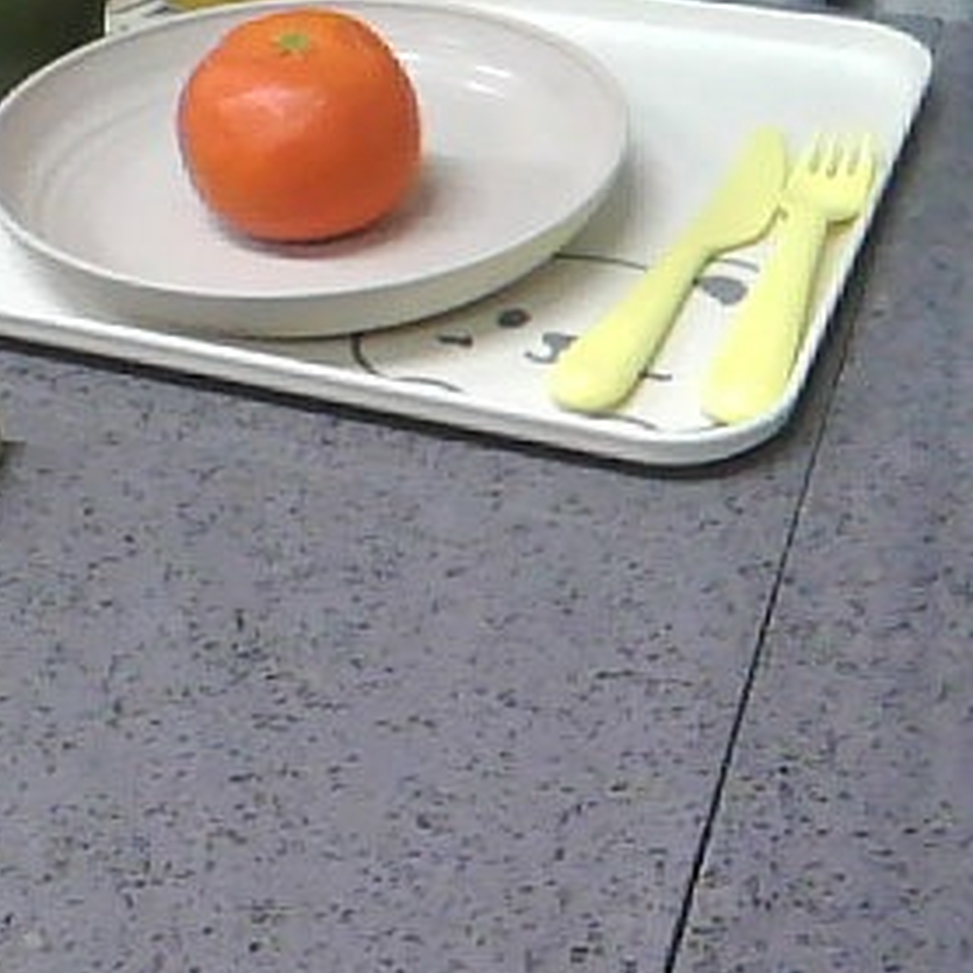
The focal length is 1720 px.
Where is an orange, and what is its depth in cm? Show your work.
Pixel: (302, 117)
Endpoints: (180, 126), (418, 126)
Size in pixels = 418 - 180 = 238 px
True size ≈ 6.8 cm
Distance from the camera = focal length × true size / size in pixels = 1720 × 6.8 / 238 = 49.1 cm
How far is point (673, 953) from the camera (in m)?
0.334
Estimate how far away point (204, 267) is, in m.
0.510
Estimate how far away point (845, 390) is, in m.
0.470
